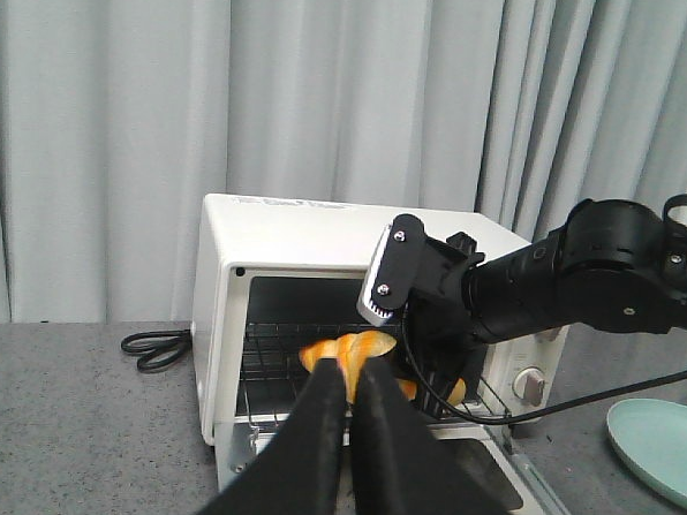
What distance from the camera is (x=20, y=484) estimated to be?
47.2 cm

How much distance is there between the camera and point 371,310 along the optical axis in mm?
366

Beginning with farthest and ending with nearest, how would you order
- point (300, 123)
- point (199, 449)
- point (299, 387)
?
point (300, 123), point (299, 387), point (199, 449)

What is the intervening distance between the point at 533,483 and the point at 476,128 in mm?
487

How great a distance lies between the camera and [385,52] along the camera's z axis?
722mm

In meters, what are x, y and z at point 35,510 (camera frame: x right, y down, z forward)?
(-0.236, 0.194, 0.451)

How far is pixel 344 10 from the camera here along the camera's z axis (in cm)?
70.6

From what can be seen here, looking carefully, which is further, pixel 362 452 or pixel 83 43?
pixel 83 43

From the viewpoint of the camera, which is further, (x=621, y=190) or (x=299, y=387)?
(x=621, y=190)

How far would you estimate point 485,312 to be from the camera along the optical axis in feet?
1.227

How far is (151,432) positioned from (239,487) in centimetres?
53.1

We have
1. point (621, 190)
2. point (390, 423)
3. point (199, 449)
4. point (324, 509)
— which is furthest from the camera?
point (621, 190)

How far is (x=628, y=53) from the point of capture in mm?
845

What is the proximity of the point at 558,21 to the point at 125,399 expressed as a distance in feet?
2.396

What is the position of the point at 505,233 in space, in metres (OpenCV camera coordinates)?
(0.191, -0.029, 0.667)

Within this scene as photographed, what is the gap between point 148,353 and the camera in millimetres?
666

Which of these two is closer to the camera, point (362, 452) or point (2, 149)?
point (362, 452)

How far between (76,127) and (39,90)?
0.050m

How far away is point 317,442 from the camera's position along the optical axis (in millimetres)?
80

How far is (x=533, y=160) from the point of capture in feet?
2.809

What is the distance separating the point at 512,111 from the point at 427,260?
50.0 cm

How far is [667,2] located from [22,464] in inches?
38.94

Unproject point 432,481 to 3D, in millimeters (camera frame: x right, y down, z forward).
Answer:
(11, 28, 72)
